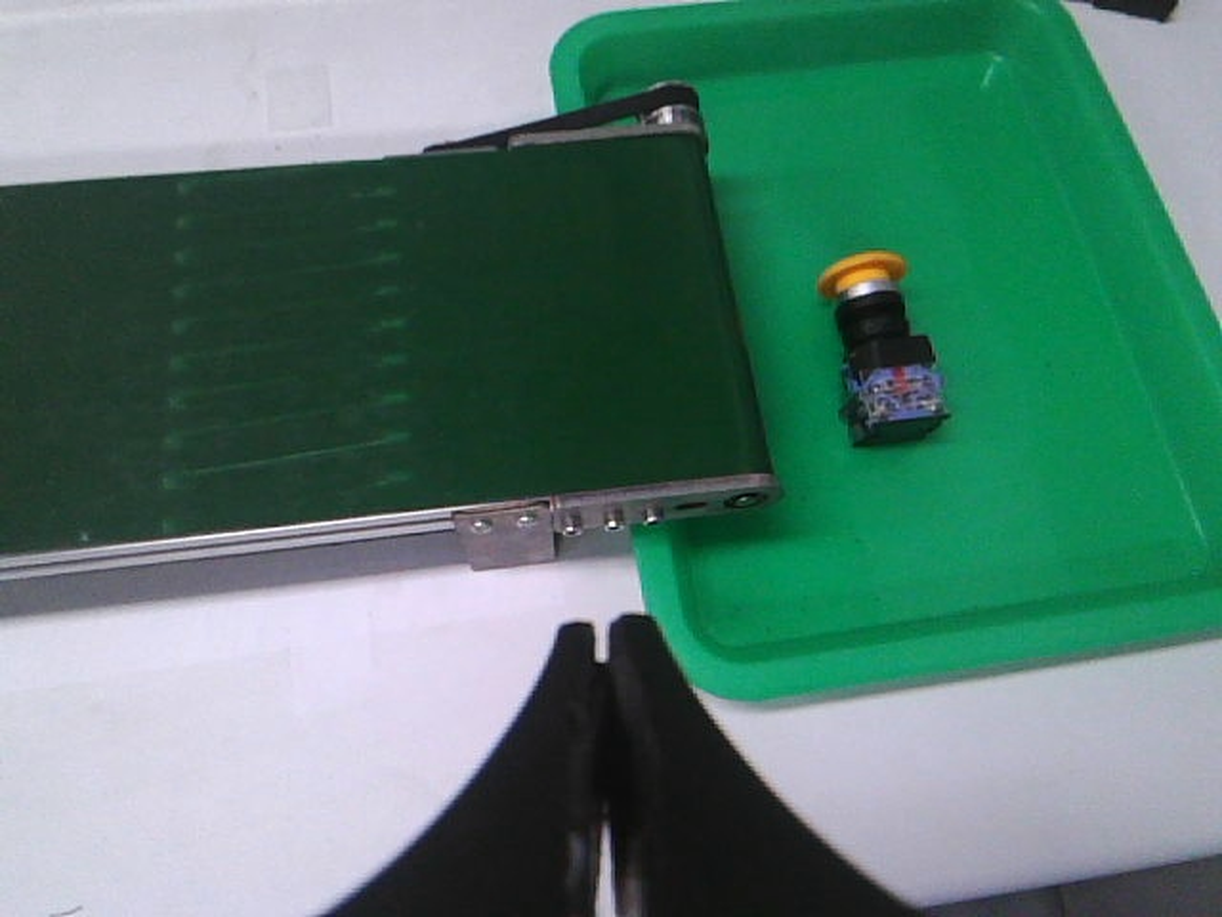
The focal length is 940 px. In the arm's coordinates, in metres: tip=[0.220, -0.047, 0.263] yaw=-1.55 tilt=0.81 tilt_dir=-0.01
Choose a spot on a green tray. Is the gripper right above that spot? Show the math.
Green tray: at (944, 132)
Spot straight below the gripper: (608, 826)
Error right in the image ≈ 0.173 m
Error up in the image ≈ 0.319 m
Image right, in the arm's axes = (cos(yaw), sin(yaw)) = (cos(-1.55), sin(-1.55)) = (0.021, -1.000)
Image up, in the arm's axes = (-sin(yaw), cos(yaw)) = (1.000, 0.021)
Move = error right × image right + error up × image up = 0.173 × (0.021, -1.000) + 0.319 × (1.000, 0.021) = (0.323, -0.166) m
Target = tip + move = (0.220, -0.047) + (0.323, -0.166) = (0.543, -0.213) m
Distance to move = √(0.323² + (-0.166)²) = 0.363 m
Lined up (within 0.02 m)? 0.363 ≥ 0.02, so no
